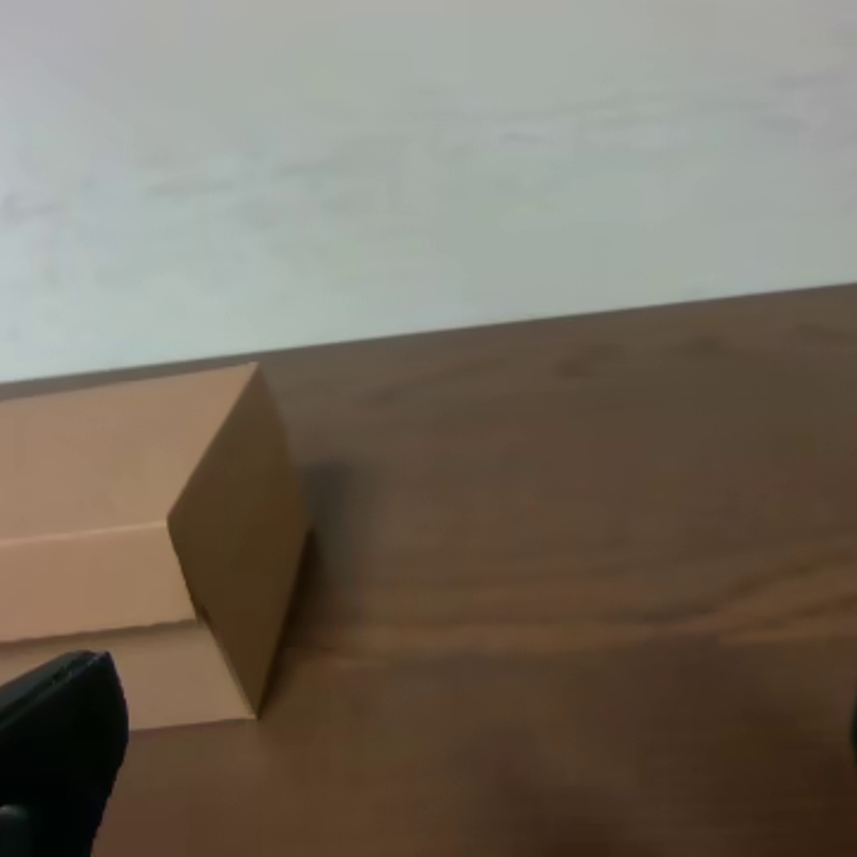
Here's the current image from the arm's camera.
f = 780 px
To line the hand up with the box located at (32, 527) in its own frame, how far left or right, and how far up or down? left: 157 mm and down: 71 mm
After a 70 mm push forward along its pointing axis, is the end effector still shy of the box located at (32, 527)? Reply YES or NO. YES
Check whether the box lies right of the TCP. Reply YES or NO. NO
